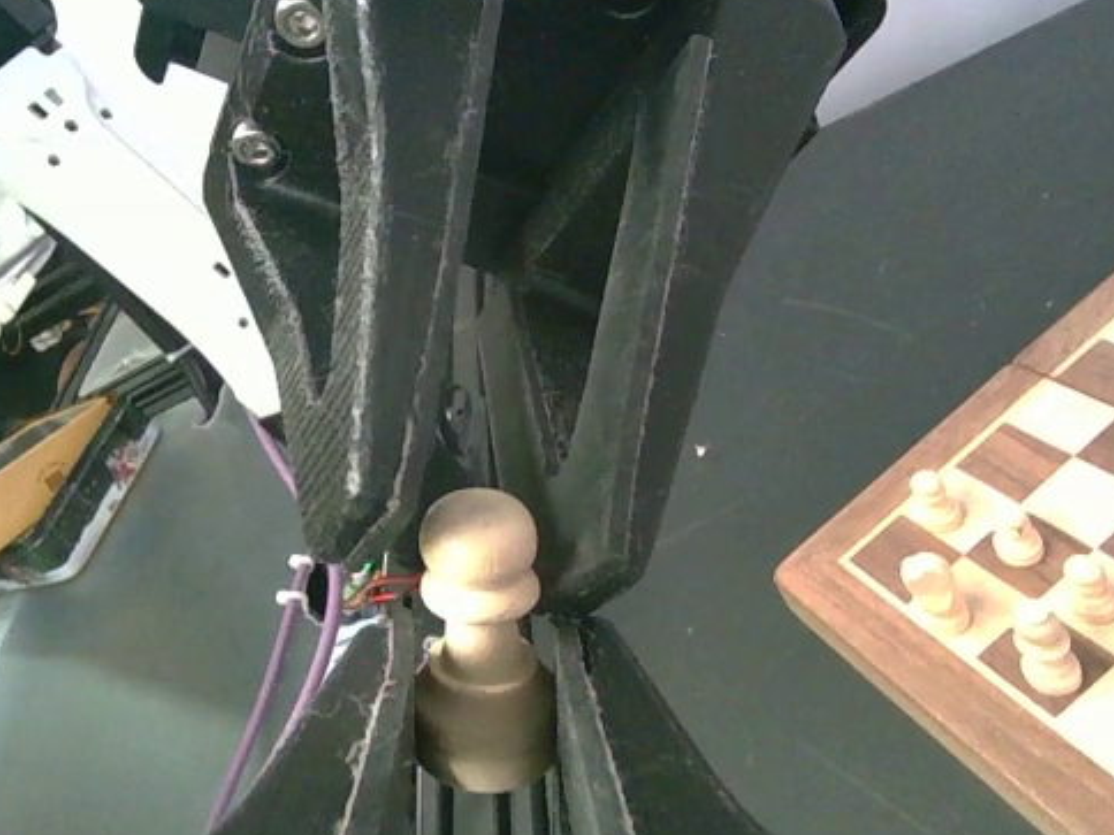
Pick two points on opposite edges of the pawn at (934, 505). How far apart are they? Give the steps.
True span: about 2.5 cm
Edge pixels: (912, 476), (952, 529)
Span in the image = sqrt((952 - 912)^2 + (529 - 476)^2) = 66 px
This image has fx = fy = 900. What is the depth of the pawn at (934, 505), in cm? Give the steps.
Distance from the camera = focal length * true span / span in the image = 900 * 2.5 / 66 = 34.1 cm
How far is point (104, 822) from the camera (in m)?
0.520
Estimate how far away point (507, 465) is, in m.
0.115
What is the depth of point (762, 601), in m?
0.404
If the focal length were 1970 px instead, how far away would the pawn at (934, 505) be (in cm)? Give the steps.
Distance from the camera = focal length * true span / span in the image = 1970 * 2.5 / 66 = 74.6 cm
